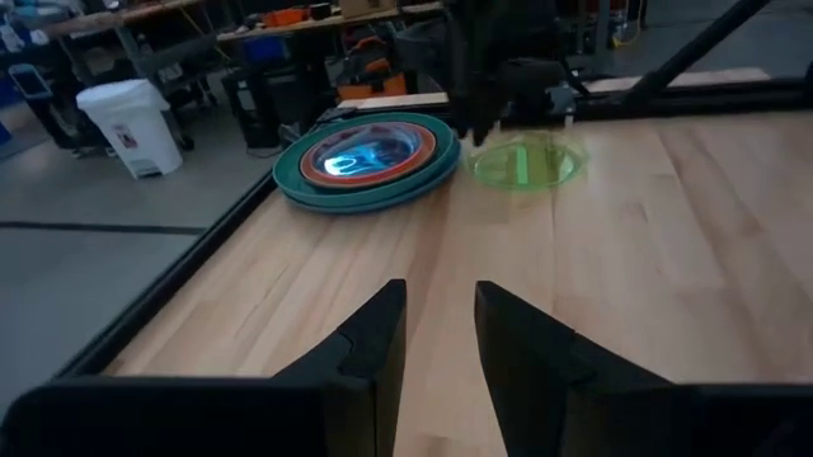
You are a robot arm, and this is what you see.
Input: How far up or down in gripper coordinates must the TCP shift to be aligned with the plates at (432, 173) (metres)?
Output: down 0.050 m
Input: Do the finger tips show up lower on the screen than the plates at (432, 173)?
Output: yes
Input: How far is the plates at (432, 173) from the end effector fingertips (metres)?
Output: roughly 0.409 m
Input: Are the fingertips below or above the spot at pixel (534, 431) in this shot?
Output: above
